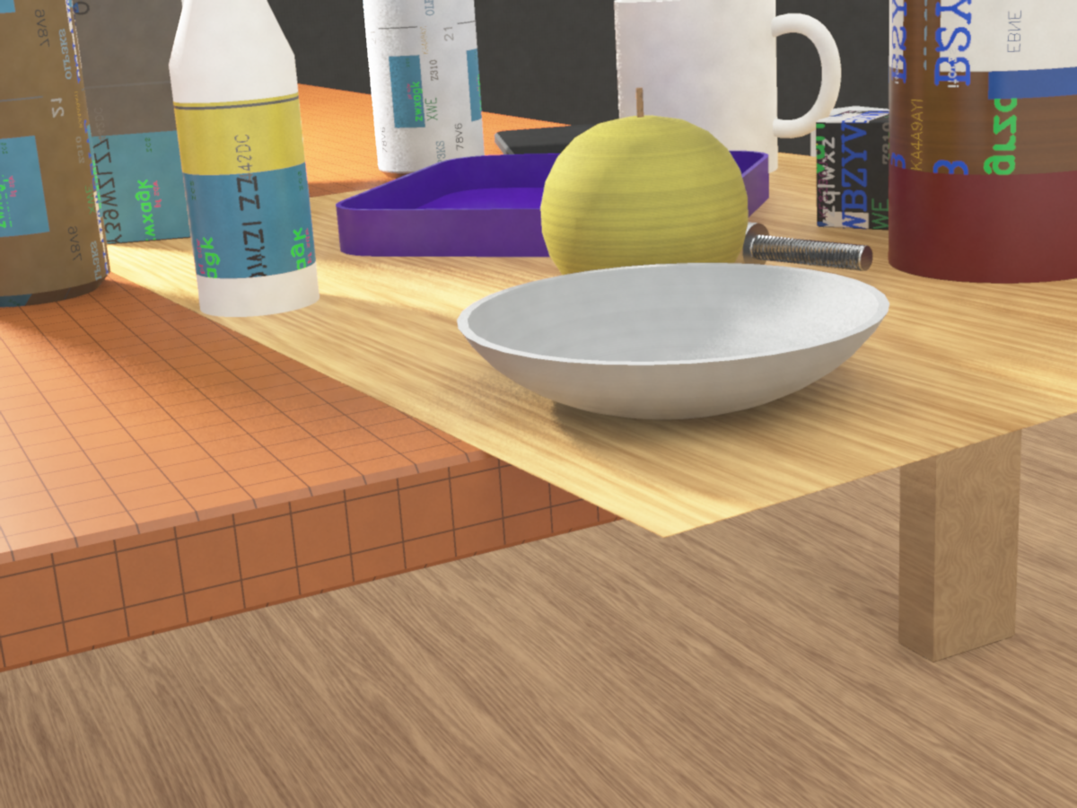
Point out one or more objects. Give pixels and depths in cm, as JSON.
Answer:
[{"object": "bolt", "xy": [801, 251], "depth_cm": 57.9}]

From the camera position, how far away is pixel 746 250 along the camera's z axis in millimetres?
593

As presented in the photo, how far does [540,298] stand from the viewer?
48.1 centimetres

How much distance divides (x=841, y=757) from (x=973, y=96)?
4.971 ft

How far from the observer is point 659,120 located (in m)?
0.527

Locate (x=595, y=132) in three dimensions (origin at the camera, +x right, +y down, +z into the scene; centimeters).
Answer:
(2.0, -9.5, 52.7)

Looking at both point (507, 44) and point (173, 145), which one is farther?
point (507, 44)

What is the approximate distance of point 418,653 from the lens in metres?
2.290

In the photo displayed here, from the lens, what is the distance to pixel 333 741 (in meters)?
2.046

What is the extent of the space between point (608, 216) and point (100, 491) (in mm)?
201

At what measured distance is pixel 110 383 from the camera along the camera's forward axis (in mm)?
495

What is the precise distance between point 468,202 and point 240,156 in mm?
244

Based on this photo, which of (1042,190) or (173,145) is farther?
(173,145)

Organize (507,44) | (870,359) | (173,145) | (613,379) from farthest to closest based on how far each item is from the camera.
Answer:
(507,44), (173,145), (870,359), (613,379)

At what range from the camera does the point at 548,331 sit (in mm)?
475

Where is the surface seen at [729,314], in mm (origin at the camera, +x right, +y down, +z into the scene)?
(61, -29, 484)

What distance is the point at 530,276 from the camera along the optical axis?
0.615m

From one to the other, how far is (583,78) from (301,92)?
9.349ft
